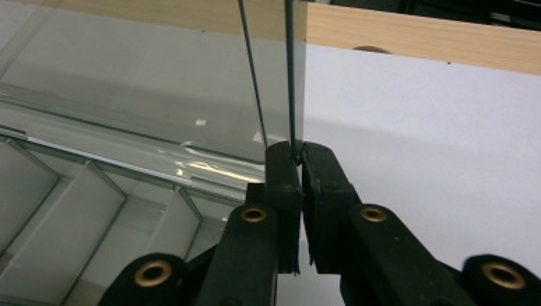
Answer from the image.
Question: Which is closest to the camera between the spot at pixel (x=119, y=218) and the spot at pixel (x=469, y=95)?
Answer: the spot at pixel (x=119, y=218)

Question: Which is closest to the camera between the spot at pixel (x=326, y=301) and the spot at pixel (x=506, y=49)?
Answer: the spot at pixel (x=326, y=301)

Question: Which is closest to the camera between the spot at pixel (x=533, y=130) and the spot at pixel (x=218, y=207)?
Answer: the spot at pixel (x=218, y=207)

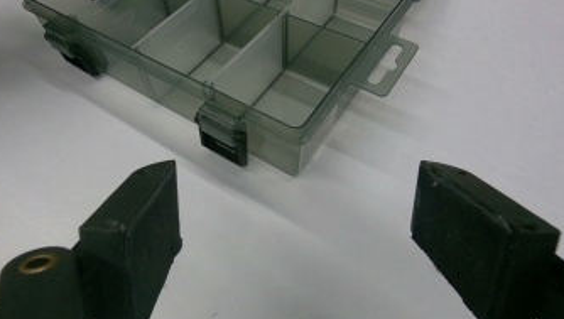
Question: Which is closest to the camera between the spot at pixel (x=142, y=260) and the box at (x=245, y=53)?
Answer: the spot at pixel (x=142, y=260)

